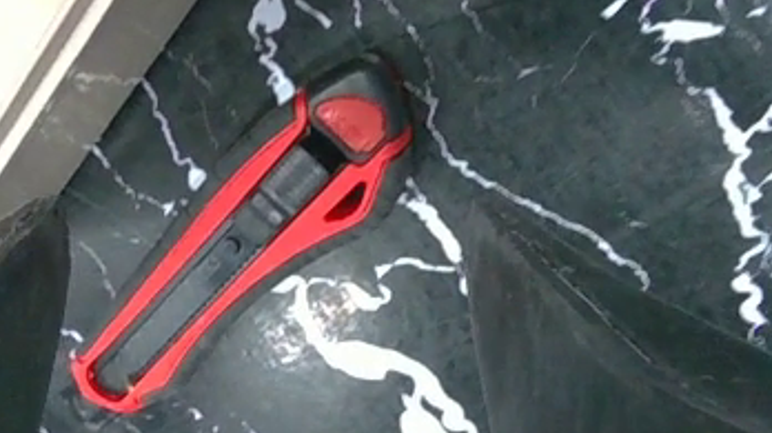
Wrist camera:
> Let's figure out how wide the red-and-black utility knife is. Report lengths in cm. Format: JSON
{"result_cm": 3.2}
